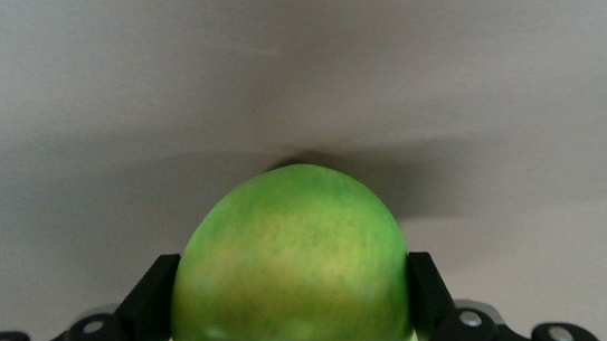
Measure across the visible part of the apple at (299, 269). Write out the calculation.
Physical size ≈ 6.7 cm
Opposite edges: (178, 269), (405, 269)
Size in the image = 405 - 178 = 227 px
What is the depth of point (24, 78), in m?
0.153
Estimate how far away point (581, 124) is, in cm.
15.3
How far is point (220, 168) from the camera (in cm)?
16.8
